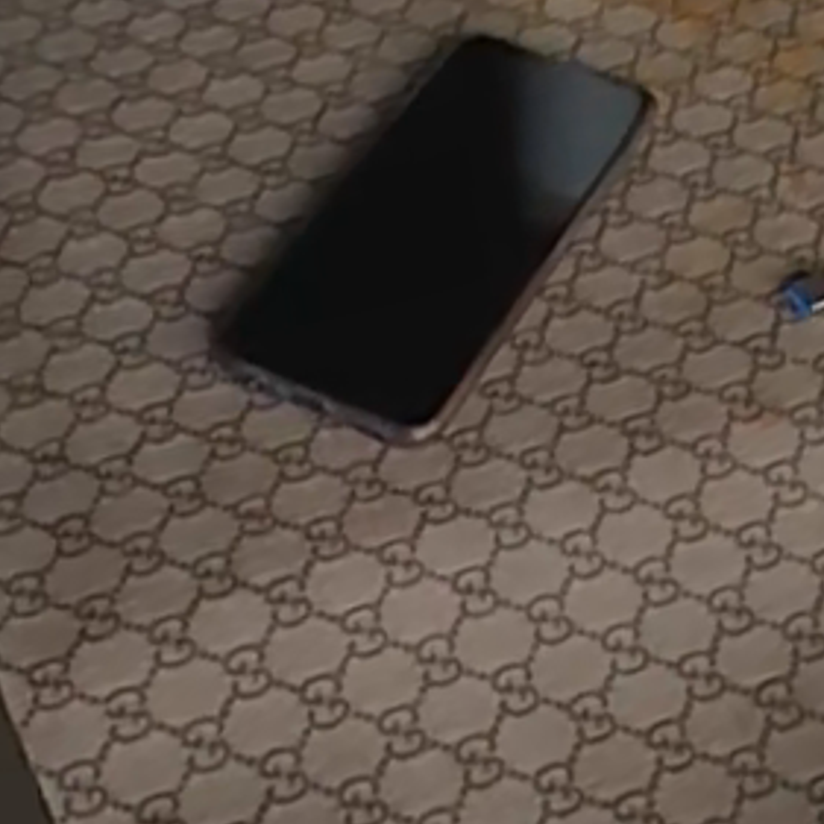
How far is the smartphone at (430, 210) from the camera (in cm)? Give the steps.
Edge pixels: (553, 54), (309, 404)
True size across the view ≈ 13.9 cm
Apparent size = √((553 − 309)² + (404 − 54)²) = 427 px
Focal length ≈ 1730 px
Distance = focal length × true size / apparent size = 1730 × 13.9 / 427 = 56.3 cm
